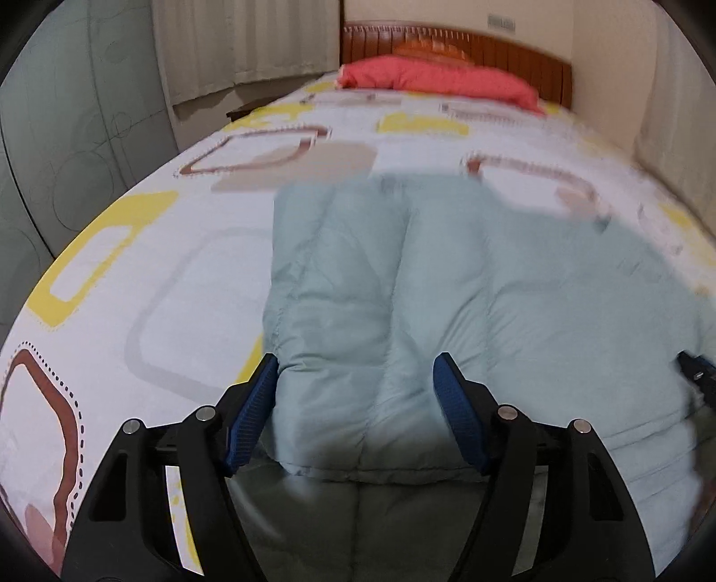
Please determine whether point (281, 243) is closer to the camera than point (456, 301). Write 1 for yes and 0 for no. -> 0
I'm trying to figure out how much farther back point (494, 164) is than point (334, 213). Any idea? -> 164 millimetres
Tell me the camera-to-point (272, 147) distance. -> 398 millimetres
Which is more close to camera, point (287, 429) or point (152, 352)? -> point (287, 429)
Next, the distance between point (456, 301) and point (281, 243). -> 114 millimetres
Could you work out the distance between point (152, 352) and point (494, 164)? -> 460 millimetres
